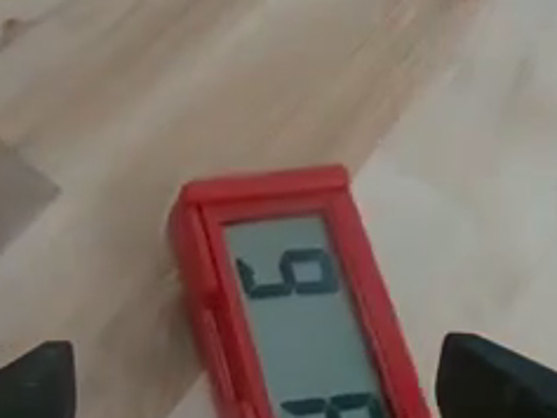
In camera coordinates, the red block at pixel column 304, row 344 has a depth of 0.139 meters.
Depth-wise, of pixel column 494, row 304 and pixel column 45, row 304, the nearer is pixel column 45, row 304.
Between pixel column 59, row 327 and pixel column 158, row 34, the nearer to the camera turns out to be pixel column 59, row 327.
The camera's distance to pixel column 3, row 238 comes out to 0.140 meters.
In this image, the depth of pixel column 522, row 146 is roughly 0.195 meters.
The camera sees pixel column 266, row 311 at a depth of 0.139 meters.
